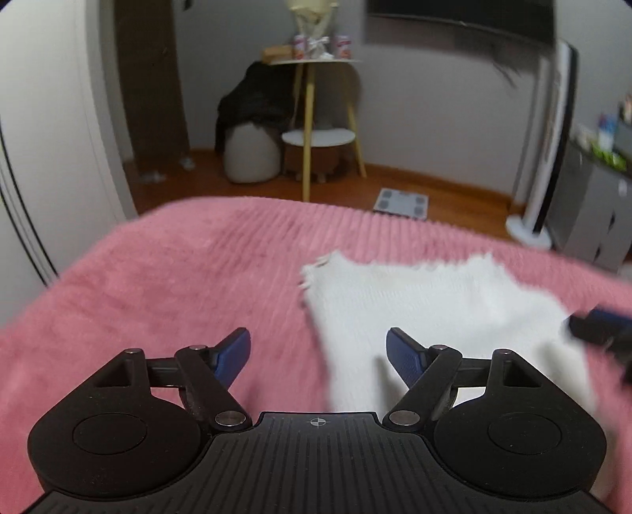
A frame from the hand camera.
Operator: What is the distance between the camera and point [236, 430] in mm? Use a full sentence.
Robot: The scene depth at point [236, 430] is 59 mm.
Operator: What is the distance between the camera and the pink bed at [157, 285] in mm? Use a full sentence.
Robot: The scene depth at the pink bed at [157, 285] is 293 mm.
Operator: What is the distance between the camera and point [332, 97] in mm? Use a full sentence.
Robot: The scene depth at point [332, 97] is 1491 mm.
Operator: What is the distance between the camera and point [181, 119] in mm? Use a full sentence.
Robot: The scene depth at point [181, 119] is 2032 mm.
